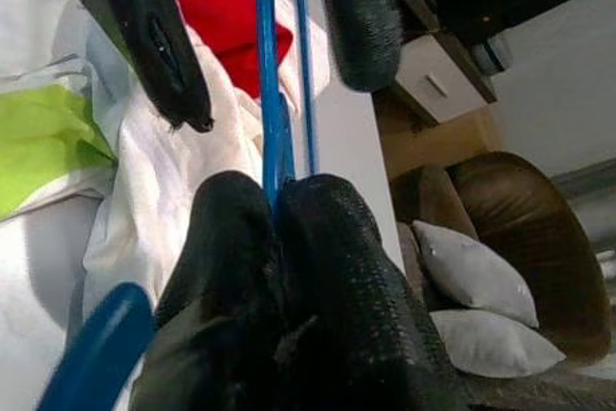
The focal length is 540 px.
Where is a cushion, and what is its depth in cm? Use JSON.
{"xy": [492, 346], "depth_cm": 117.0}
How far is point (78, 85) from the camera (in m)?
0.296
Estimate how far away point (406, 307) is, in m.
0.063
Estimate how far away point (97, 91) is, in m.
0.299
